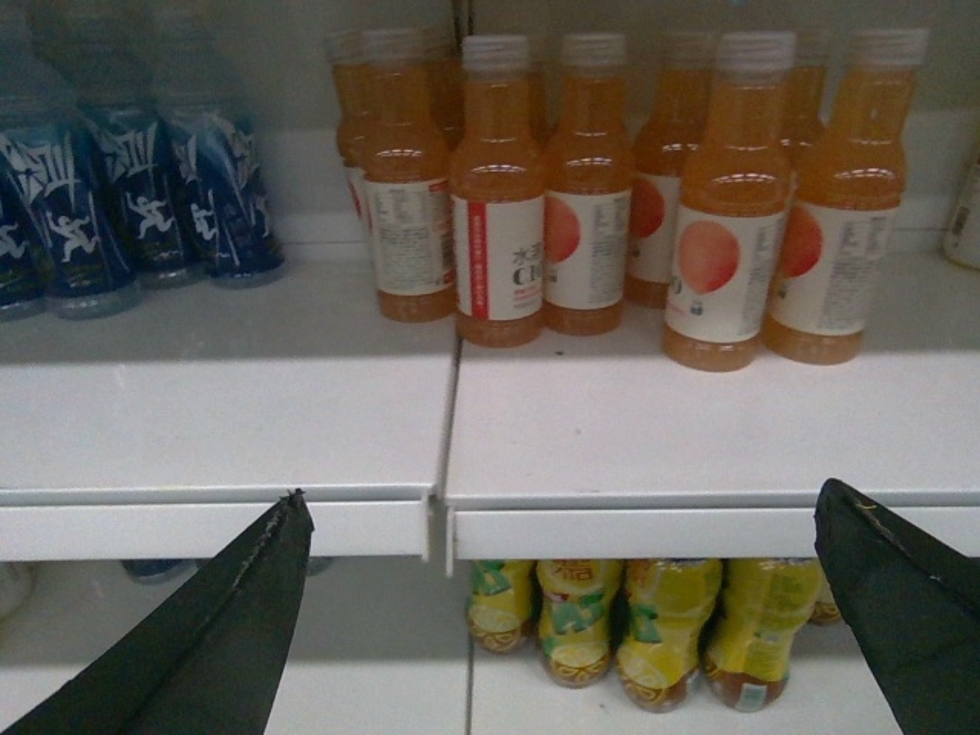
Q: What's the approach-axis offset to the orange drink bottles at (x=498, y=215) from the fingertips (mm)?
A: I'd say 313 mm.
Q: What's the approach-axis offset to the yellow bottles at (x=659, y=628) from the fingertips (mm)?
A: I'd say 220 mm.
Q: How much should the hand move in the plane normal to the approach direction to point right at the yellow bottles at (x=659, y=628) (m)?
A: To center the yellow bottles at (x=659, y=628) on the tool axis, the gripper moves 0.105 m to the right and 0.311 m down.
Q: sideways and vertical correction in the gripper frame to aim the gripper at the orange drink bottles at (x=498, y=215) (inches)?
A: Move the gripper 0.4 in to the left and 1.4 in down.
